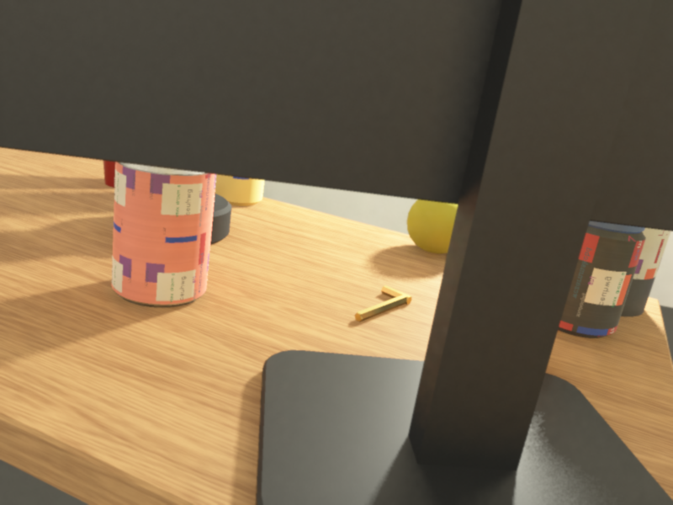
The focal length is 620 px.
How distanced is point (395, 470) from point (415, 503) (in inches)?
0.95

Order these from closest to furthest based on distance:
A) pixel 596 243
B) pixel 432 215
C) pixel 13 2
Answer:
pixel 13 2
pixel 596 243
pixel 432 215

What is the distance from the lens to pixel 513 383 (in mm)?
310

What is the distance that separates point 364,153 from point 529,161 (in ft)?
0.245

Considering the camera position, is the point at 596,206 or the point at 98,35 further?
the point at 596,206

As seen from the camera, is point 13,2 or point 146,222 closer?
point 13,2

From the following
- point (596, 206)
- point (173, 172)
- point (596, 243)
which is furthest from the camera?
point (596, 243)

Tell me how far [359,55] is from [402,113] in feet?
0.108

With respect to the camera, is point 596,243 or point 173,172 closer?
point 173,172

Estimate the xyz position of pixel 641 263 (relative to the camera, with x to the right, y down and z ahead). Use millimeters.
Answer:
(290, 11, 585)

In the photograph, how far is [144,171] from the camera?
433 millimetres

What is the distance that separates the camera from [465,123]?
29.0 centimetres

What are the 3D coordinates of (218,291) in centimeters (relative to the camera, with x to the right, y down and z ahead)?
(-9.9, 3.3, 51.6)

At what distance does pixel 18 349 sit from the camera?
0.387 metres

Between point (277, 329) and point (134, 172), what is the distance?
6.06 inches

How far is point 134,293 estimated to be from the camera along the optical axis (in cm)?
46.4

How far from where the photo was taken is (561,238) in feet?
0.937

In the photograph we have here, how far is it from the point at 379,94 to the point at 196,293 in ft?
0.857

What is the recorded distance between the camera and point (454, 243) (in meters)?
0.300

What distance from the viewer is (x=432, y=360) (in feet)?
1.031

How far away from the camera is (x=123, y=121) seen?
10.88 inches

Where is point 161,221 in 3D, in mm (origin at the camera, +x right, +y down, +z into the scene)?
(-126, -22, 445)

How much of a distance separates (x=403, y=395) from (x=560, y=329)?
0.222 meters
